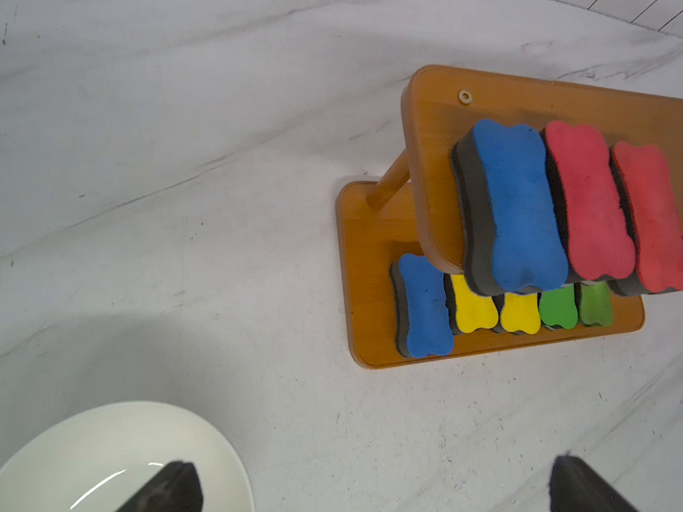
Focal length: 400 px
The red eraser near x=602, y=250 lies to the gripper's right.
To bring the tool in line with the blue eraser near x=424, y=337, nudge it right.
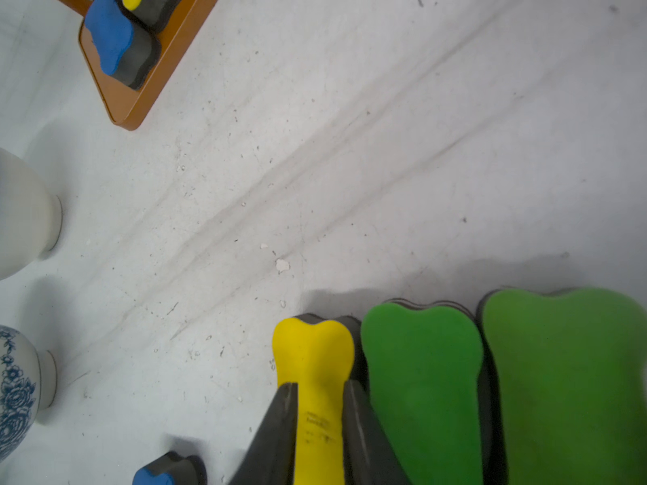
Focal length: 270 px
The white bowl near x=2, y=214 lies to the gripper's left.
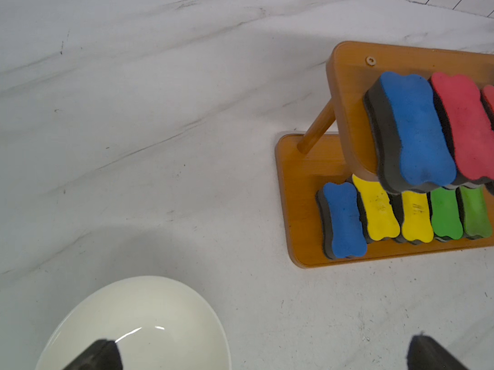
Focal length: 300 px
The red eraser near x=479, y=158 lies to the gripper's right.
